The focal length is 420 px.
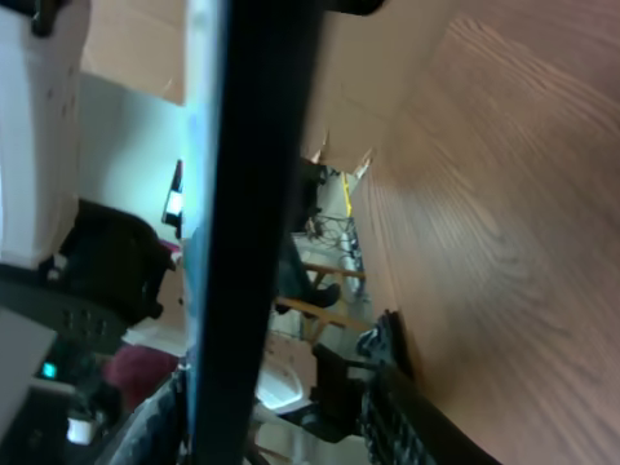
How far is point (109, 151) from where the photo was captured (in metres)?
3.426

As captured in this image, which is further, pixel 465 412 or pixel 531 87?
pixel 531 87

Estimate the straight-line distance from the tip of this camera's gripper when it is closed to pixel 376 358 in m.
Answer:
0.507

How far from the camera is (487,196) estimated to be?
1.679 ft

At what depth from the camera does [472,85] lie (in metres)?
0.624

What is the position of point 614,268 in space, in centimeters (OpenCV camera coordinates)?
(24.3, 2.8, 34.0)

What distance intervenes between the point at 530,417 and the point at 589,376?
66 millimetres

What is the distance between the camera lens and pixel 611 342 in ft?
1.056

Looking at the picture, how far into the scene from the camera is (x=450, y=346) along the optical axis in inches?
19.19

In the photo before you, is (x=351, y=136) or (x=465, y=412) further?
(x=351, y=136)

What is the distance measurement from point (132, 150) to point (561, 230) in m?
3.546

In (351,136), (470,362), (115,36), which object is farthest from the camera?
(351,136)

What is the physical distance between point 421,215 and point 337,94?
1.083 feet

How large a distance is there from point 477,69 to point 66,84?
1.910 feet

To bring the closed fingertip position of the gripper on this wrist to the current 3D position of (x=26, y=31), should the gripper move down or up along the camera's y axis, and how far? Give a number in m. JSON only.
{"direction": "up", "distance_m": 0.121}

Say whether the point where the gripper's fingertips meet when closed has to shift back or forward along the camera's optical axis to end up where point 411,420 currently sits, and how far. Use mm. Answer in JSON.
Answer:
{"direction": "back", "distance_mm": 27}

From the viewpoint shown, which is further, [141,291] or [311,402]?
[311,402]

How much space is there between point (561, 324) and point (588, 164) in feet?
0.494

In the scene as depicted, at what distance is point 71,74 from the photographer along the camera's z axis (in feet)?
0.719

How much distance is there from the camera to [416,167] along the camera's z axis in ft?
2.318

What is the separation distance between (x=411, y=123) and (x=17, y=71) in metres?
0.685

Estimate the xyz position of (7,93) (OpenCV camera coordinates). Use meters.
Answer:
(-0.144, -0.066, 0.192)

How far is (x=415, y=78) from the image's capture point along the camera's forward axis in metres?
0.822

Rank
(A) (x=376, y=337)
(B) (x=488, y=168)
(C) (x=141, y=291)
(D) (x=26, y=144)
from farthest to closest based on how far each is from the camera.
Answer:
(A) (x=376, y=337) > (B) (x=488, y=168) > (C) (x=141, y=291) > (D) (x=26, y=144)

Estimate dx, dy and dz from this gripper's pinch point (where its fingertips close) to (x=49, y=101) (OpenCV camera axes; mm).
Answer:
(-130, -102, 114)

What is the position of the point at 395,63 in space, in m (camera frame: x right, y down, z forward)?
(0.164, -0.324, 0.805)

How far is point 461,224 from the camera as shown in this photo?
54.4 cm
